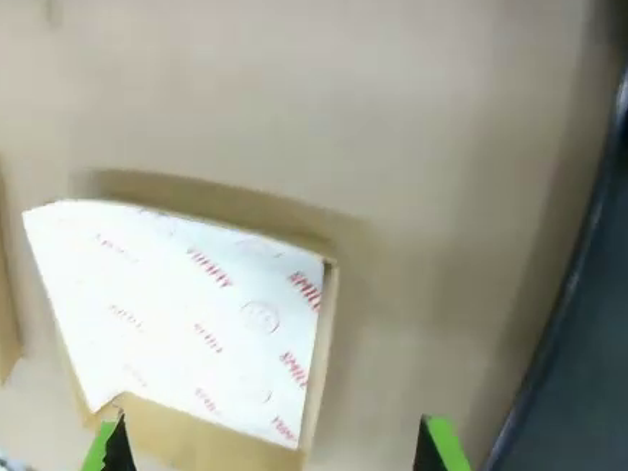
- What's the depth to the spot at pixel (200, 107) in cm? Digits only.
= 20.0
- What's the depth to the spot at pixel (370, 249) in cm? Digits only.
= 20.4
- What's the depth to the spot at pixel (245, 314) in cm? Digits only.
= 23.2
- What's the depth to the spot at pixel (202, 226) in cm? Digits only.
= 19.7
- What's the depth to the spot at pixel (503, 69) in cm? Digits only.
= 16.5
